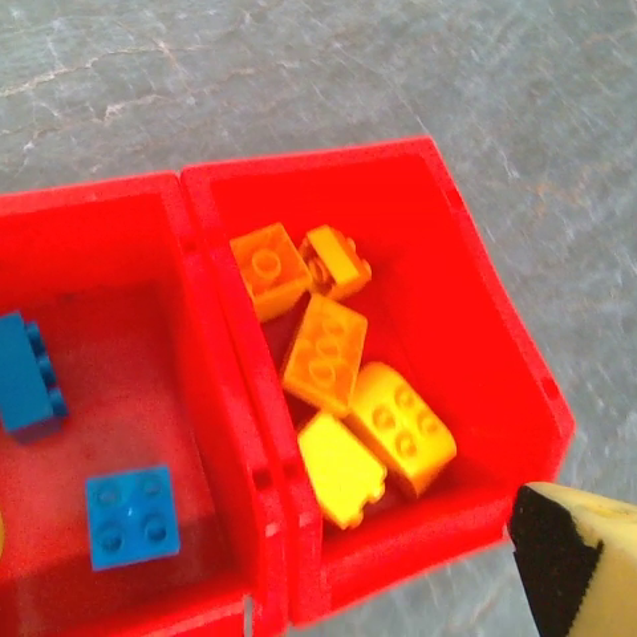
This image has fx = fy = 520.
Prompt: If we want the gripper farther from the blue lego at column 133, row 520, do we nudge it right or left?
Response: right

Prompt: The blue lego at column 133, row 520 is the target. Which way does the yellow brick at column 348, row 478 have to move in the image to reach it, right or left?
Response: left

